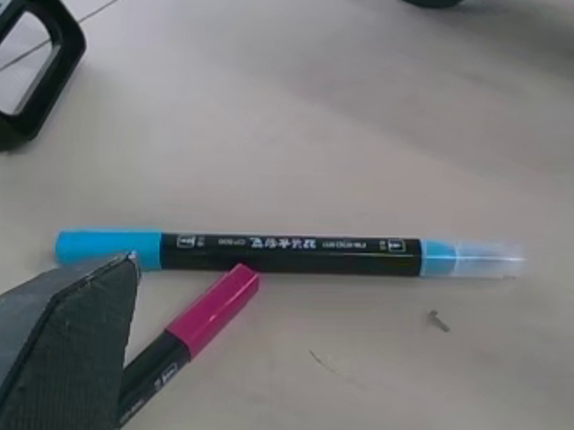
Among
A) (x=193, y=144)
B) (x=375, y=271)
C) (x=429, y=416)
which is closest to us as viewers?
(x=429, y=416)

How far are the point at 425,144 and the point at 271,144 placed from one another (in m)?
0.059

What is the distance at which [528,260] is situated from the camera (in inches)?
8.59

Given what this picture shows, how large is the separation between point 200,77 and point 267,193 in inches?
3.18

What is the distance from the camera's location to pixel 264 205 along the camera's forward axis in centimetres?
23.6

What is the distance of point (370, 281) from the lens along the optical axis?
21.1 centimetres

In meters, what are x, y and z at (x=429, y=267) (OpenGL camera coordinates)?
(0.044, -0.016, -0.211)

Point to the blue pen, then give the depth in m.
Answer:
(290,250), 0.212 m

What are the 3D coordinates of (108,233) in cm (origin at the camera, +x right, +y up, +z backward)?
(-5.6, -0.6, -21.6)

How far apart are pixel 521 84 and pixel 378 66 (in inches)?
2.45

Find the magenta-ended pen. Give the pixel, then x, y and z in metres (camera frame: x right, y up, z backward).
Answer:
(195, 328), at (-0.025, -0.031, -0.189)

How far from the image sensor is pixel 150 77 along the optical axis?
0.295 metres

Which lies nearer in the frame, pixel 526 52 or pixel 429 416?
pixel 429 416

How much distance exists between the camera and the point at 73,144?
260mm

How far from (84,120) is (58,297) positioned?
20.6 cm

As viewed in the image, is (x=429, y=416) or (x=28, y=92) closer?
(x=429, y=416)

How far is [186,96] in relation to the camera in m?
0.285

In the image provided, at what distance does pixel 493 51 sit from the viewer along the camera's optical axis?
1.031 ft

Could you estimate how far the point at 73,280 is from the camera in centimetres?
8.3
